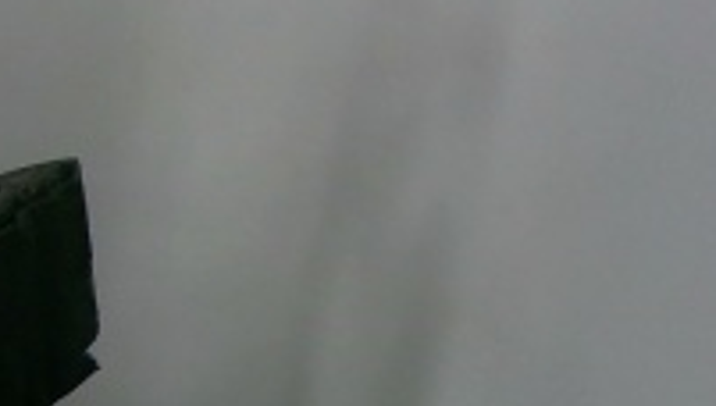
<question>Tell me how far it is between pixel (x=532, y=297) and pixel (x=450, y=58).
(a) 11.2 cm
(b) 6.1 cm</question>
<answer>b</answer>
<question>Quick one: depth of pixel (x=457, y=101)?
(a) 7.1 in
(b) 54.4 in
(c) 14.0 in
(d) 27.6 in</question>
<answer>a</answer>
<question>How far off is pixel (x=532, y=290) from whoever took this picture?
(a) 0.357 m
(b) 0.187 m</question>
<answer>b</answer>
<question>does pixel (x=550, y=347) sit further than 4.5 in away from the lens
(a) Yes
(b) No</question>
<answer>a</answer>
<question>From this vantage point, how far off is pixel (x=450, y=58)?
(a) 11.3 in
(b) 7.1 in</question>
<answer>b</answer>
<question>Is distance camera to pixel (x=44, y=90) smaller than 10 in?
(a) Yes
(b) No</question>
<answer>a</answer>
